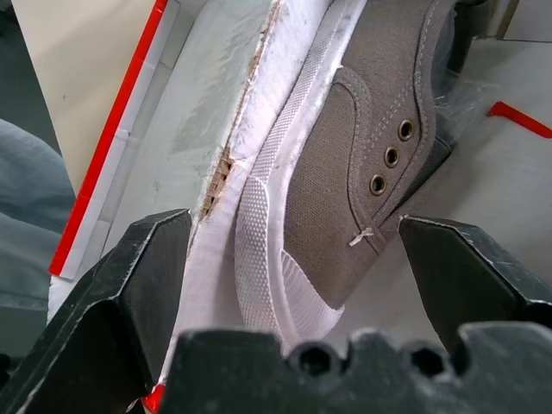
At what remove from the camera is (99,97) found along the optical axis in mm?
267

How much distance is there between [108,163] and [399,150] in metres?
0.195

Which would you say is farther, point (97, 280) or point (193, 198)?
point (193, 198)

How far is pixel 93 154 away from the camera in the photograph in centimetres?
23.3

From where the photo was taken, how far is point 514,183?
149mm

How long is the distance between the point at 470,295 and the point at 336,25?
91 mm

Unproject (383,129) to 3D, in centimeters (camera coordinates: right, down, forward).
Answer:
(4.0, -2.8, 12.2)

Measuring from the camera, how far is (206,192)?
0.354 feet

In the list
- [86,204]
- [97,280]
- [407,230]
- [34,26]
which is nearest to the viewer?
[97,280]

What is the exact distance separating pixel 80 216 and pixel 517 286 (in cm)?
24.4

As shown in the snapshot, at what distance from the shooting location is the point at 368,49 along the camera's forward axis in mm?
116

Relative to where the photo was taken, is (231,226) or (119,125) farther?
(119,125)

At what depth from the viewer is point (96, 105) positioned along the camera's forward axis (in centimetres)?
26.5

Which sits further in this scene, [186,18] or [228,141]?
[186,18]

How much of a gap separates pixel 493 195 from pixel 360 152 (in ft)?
0.253

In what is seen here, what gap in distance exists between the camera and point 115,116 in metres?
0.233

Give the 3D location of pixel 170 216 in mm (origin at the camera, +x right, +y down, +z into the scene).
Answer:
(-25, 3, 85)

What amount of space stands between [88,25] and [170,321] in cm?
31.5

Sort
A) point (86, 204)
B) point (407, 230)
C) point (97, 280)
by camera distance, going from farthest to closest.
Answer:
1. point (86, 204)
2. point (407, 230)
3. point (97, 280)

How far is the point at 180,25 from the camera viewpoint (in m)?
0.232

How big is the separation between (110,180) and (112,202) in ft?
0.054

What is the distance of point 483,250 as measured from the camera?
0.069 meters

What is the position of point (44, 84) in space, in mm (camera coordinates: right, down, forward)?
(-200, -108, 297)
